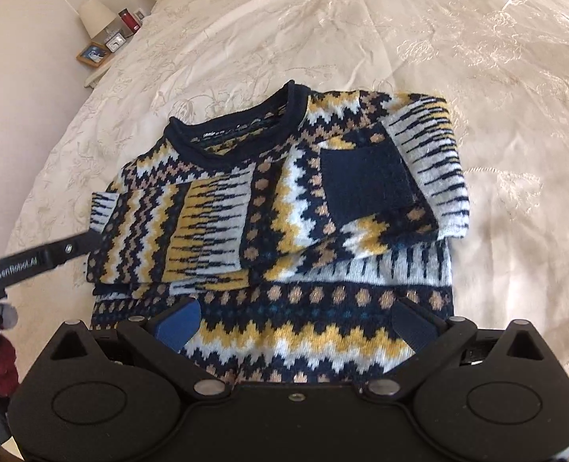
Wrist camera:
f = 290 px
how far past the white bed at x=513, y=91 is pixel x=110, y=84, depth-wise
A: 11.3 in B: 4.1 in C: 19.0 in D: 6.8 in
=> C
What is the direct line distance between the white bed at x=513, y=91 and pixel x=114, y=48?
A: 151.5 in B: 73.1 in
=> B
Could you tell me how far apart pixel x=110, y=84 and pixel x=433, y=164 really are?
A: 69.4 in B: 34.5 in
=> B
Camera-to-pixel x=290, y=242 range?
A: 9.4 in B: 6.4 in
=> A
